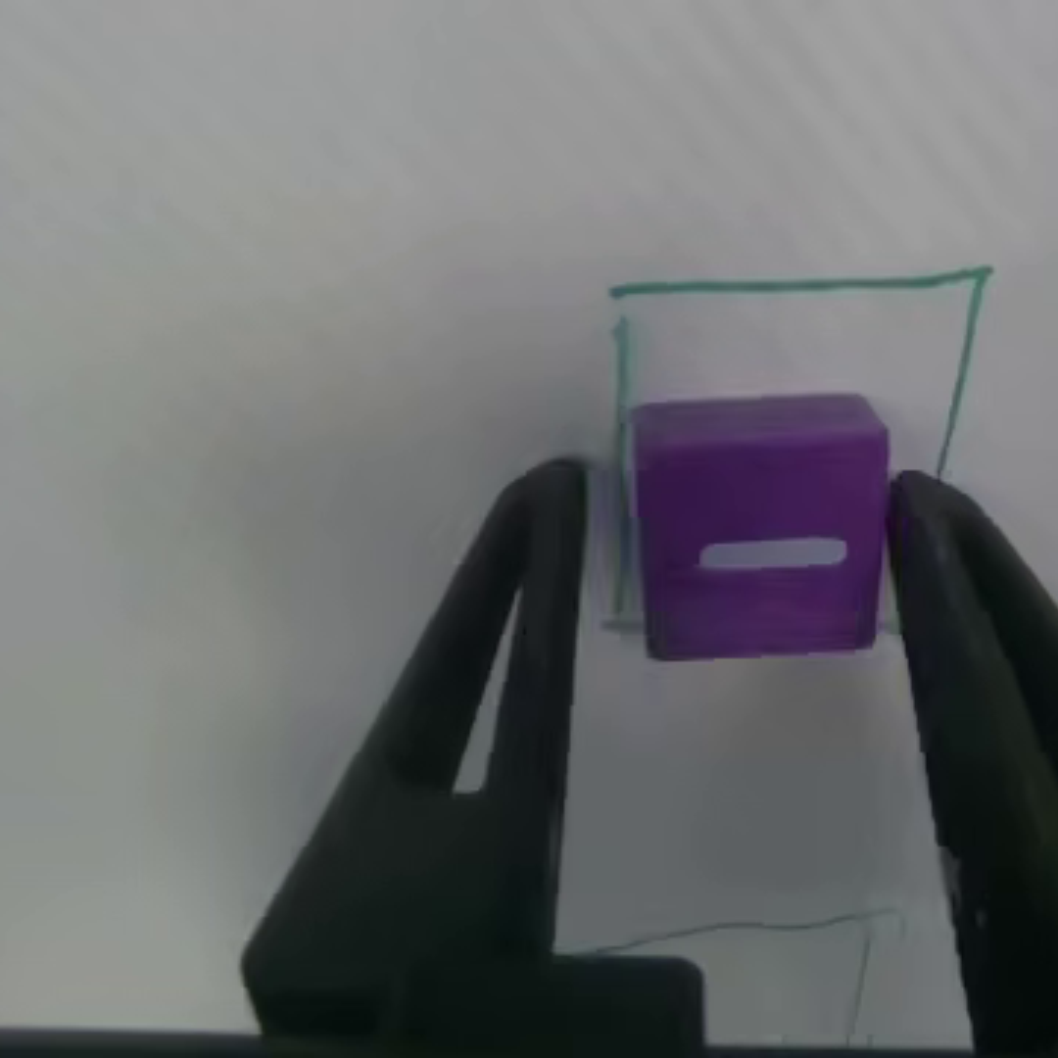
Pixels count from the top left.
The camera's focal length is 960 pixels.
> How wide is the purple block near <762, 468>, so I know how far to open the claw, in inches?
To grasp the purple block near <762, 468>, the gripper must open about 1.3 inches.
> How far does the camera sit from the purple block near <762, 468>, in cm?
From where the picture was taken, the purple block near <762, 468> is about 12.7 centimetres away.
